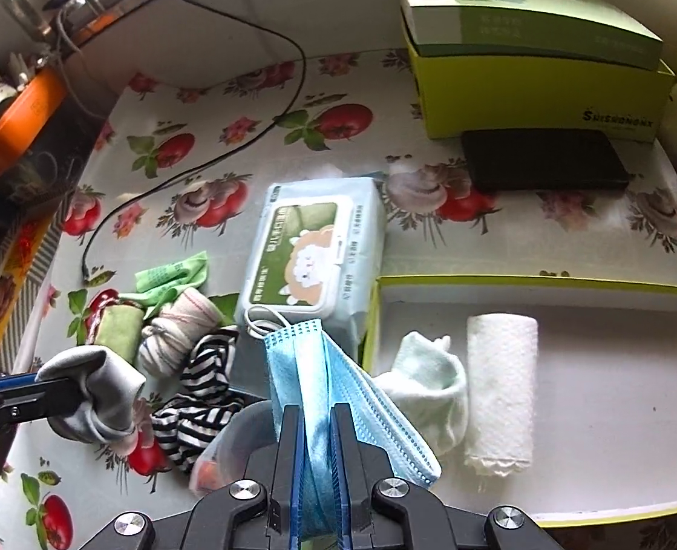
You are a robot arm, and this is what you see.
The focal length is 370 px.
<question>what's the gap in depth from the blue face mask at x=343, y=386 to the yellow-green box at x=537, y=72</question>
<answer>0.129 m</answer>
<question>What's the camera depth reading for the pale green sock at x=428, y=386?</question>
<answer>0.199 m</answer>
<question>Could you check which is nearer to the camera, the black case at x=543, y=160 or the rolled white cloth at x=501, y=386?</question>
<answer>the rolled white cloth</answer>
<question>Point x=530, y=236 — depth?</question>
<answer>0.277 m</answer>
